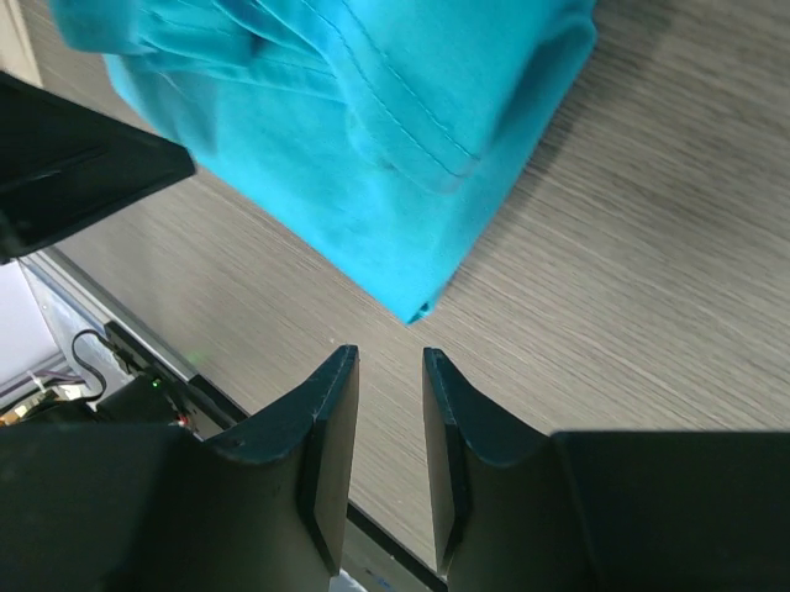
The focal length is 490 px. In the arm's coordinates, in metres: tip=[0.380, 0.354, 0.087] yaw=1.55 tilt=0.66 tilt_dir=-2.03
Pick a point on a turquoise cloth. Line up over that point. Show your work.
Turquoise cloth: at (379, 123)
Going straight down, the gripper lands at: (489, 259)
Error right in the picture ≈ -0.025 m
Error up in the picture ≈ 0.058 m
Picture right, in the arm's axes = (cos(yaw), sin(yaw)) = (cos(1.55), sin(1.55)) = (0.021, 1.000)
Picture up, in the arm's axes = (-sin(yaw), cos(yaw)) = (-1.000, 0.021)
Move = error right × picture right + error up × picture up = -0.025 × (0.021, 1.000) + 0.058 × (-1.000, 0.021) = (-0.059, -0.024) m
Goal = tip + move = (0.380, 0.354) + (-0.059, -0.024) = (0.321, 0.330) m
Length of the move = √((-0.059)² + (-0.024)²) = 0.064 m
Lined up already (within 0.02 m)? 0.064 ≥ 0.02, so no
